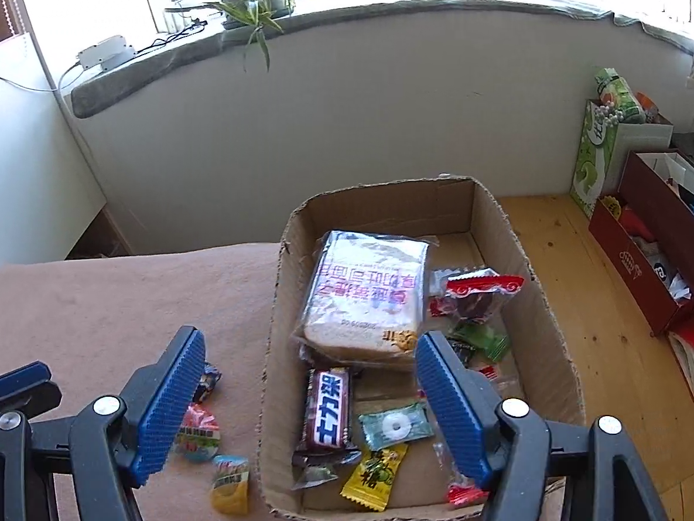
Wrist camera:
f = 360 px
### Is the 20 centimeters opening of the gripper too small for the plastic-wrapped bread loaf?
nope

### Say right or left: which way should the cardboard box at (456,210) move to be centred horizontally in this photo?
left

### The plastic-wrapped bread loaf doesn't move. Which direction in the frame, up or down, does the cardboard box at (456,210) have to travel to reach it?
down

